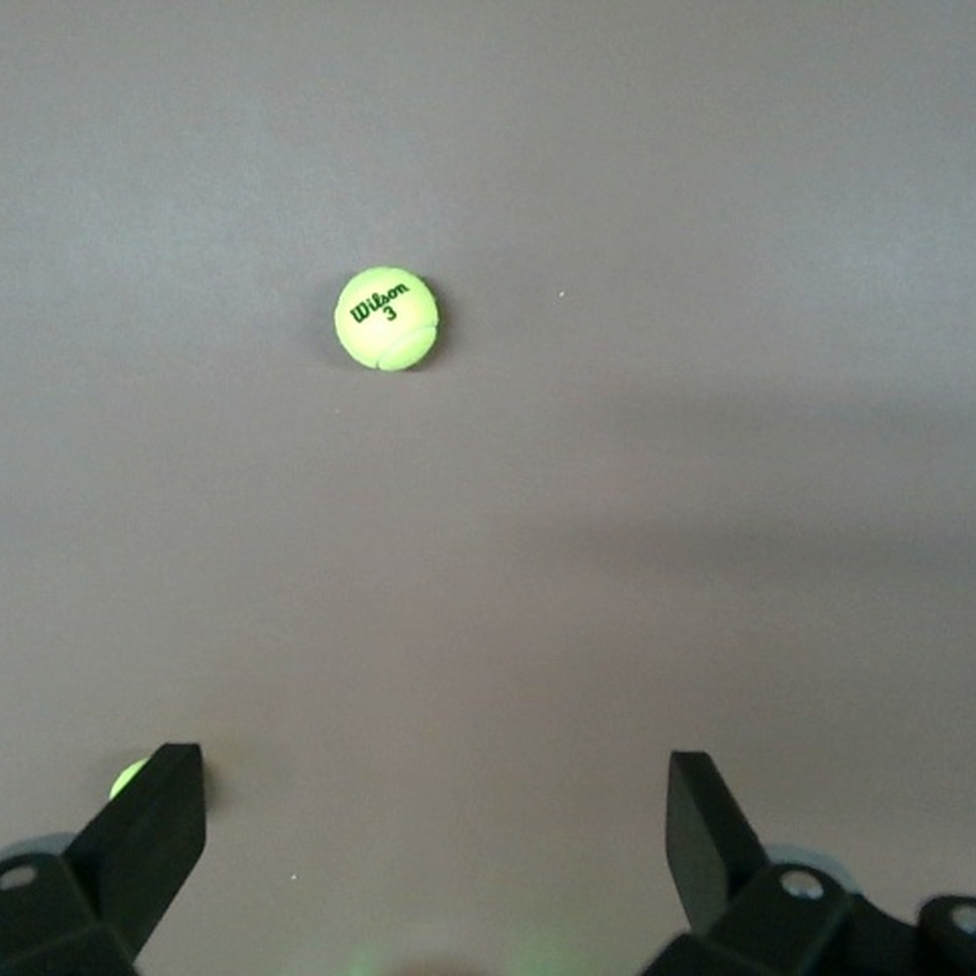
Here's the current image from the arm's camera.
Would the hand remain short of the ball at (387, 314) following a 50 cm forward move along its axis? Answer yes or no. no
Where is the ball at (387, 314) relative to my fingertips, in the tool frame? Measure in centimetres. Go 5.4 cm left, 15.0 cm up and 36.1 cm forward.
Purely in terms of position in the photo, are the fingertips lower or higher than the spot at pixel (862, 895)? The fingertips are higher in the photo.
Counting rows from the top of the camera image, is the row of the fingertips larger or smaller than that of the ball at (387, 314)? The row number is larger for the fingertips.
